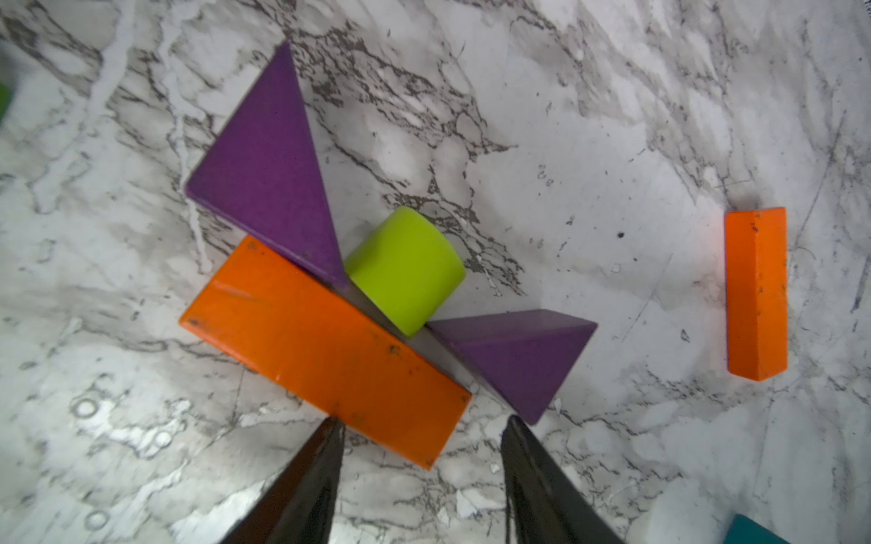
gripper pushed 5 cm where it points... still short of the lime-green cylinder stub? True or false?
false

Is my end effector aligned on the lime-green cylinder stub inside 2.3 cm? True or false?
false

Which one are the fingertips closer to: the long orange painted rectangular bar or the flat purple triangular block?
the long orange painted rectangular bar

